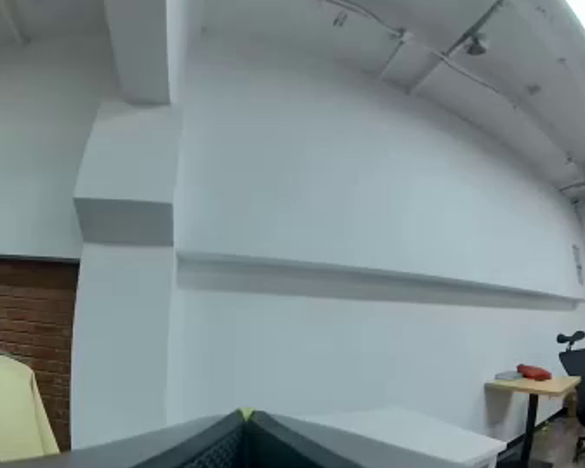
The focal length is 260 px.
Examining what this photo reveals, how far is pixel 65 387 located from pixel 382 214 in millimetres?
1884

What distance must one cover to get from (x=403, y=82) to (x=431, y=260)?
1507 mm

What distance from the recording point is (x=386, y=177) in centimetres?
164.3

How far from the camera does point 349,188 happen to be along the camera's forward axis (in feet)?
4.937

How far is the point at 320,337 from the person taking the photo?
131.0 centimetres

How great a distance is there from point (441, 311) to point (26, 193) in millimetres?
2560

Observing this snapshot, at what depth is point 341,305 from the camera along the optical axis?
4.631ft

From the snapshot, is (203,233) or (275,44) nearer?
(203,233)

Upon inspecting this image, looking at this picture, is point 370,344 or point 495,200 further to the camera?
point 495,200

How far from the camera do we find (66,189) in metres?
0.994

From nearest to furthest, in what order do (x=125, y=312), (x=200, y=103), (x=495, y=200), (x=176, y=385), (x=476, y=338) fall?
1. (x=125, y=312)
2. (x=176, y=385)
3. (x=200, y=103)
4. (x=476, y=338)
5. (x=495, y=200)

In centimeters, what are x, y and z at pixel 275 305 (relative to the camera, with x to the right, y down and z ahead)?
(-8.4, 36.1, 128.0)

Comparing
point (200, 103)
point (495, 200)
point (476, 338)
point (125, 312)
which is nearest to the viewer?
point (125, 312)

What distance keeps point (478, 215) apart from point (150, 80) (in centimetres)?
231.2

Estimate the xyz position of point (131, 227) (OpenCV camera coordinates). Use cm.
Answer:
(-63.8, -4.4, 93.3)

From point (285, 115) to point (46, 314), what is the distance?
165.5cm

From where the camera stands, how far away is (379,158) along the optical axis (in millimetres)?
1681

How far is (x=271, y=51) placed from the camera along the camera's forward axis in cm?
172.6

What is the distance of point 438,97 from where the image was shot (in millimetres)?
2218

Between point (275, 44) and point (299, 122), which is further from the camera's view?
point (275, 44)

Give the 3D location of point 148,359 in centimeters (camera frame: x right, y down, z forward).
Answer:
(-55.2, 47.2, 82.9)

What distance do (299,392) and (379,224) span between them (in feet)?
3.339

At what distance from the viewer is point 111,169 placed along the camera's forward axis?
2.942ft
